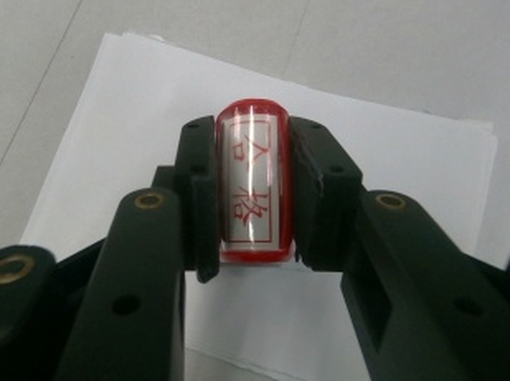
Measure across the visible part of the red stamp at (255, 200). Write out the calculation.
Physical span ≈ 4.8 cm
Opposite edges: (252, 99), (257, 262)
Span in pixels = √((257 − 252)² + (262 − 99)²) = 163 px
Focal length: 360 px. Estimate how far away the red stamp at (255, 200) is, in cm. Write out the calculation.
Depth = focal length × physical span / span in pixels = 360 × 4.8 / 163 = 10.6 cm
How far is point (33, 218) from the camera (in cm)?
13.2
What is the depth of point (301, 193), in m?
0.096
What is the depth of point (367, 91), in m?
0.145
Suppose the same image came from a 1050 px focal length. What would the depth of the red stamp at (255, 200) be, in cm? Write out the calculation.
Depth = focal length × physical span / span in pixels = 1050 × 4.8 / 163 = 30.9 cm
